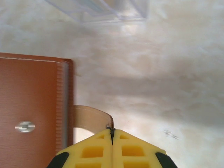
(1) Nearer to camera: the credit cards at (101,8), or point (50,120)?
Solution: point (50,120)
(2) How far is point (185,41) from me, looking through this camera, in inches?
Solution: 6.4
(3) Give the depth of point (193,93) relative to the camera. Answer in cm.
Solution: 15.6
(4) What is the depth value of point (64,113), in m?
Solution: 0.109
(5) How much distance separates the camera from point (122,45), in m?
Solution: 0.184
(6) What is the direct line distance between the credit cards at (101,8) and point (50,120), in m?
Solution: 0.169
